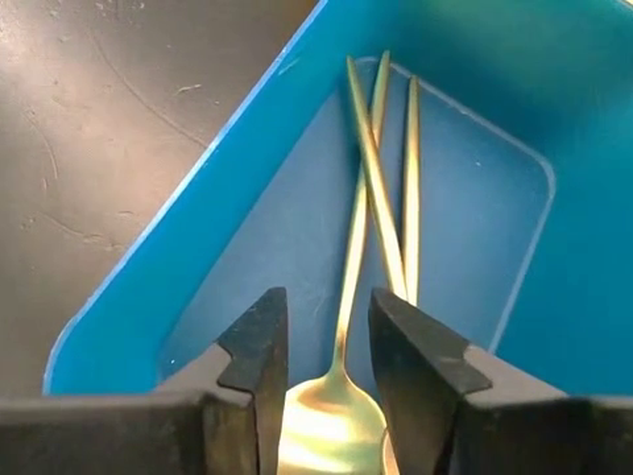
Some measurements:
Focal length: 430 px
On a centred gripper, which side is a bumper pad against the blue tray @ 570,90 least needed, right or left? left
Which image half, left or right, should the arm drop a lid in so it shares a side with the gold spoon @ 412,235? right
